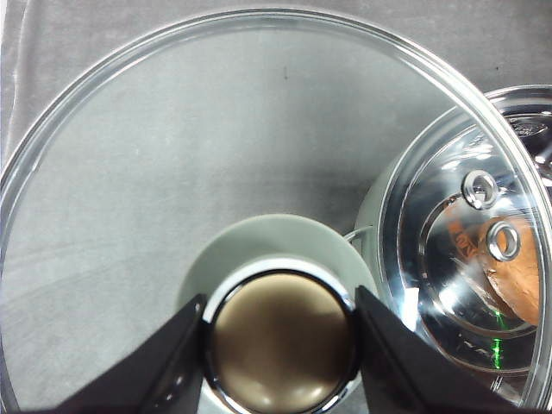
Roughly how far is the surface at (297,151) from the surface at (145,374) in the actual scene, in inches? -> About 15.3 inches apart.
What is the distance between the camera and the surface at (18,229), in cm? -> It's roughly 43.9 centimetres from the lens.
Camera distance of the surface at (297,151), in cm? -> Its depth is about 44.0 centimetres.
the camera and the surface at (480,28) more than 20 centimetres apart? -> yes
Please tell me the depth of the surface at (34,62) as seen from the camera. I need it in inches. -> Close to 19.3 inches.
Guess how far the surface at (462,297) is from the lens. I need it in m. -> Its depth is about 0.355 metres.
